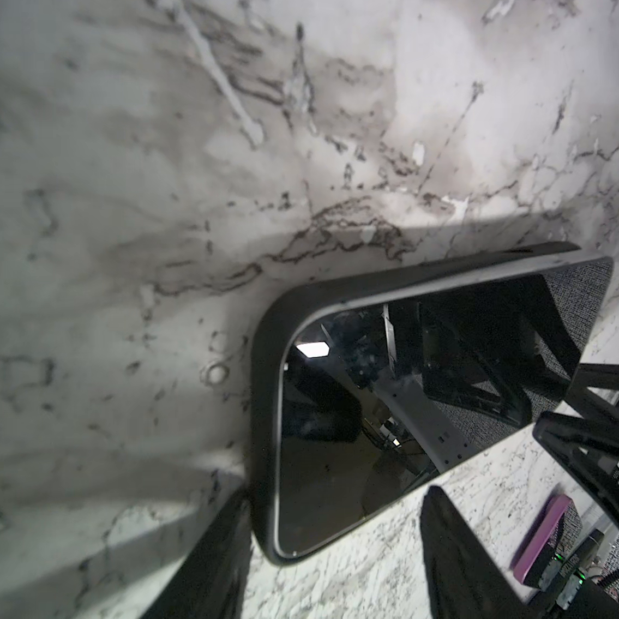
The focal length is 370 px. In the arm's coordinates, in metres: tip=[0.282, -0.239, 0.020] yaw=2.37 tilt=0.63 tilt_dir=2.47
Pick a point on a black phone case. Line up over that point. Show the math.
Black phone case: pixel (265, 372)
Going straight down, the gripper lands at: (321, 501)
Offset right in the picture ≈ -0.010 m
Offset up in the picture ≈ 0.039 m
Picture right, in the arm's axes = (cos(yaw), sin(yaw)) = (cos(2.37), sin(2.37)) = (-0.717, 0.697)
Picture up, in the arm's axes = (-sin(yaw), cos(yaw)) = (-0.697, -0.717)
Move = offset right × picture right + offset up × picture up = -0.010 × (-0.717, 0.697) + 0.039 × (-0.697, -0.717) = (-0.020, -0.035) m
Goal = tip + move = (0.282, -0.239) + (-0.020, -0.035) = (0.262, -0.274) m
Distance to move = √((-0.020)² + (-0.035)²) = 0.040 m
Lined up already (within 0.02 m)? 0.040 ≥ 0.02, so no
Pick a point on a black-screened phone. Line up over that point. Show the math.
Black-screened phone: pixel (389, 396)
Going straight down, the gripper lands at: (321, 501)
Offset right in the picture ≈ 0.023 m
Offset up in the picture ≈ 0.022 m
Picture right, in the arm's axes = (cos(yaw), sin(yaw)) = (cos(2.37), sin(2.37)) = (-0.717, 0.697)
Picture up, in the arm's axes = (-sin(yaw), cos(yaw)) = (-0.697, -0.717)
Move = offset right × picture right + offset up × picture up = 0.023 × (-0.717, 0.697) + 0.022 × (-0.697, -0.717) = (-0.032, 0.000) m
Goal = tip + move = (0.282, -0.239) + (-0.032, 0.000) = (0.250, -0.239) m
Distance to move = √((-0.032)² + 0.000²) = 0.032 m
Lined up already (within 0.02 m)? 0.032 ≥ 0.02, so no
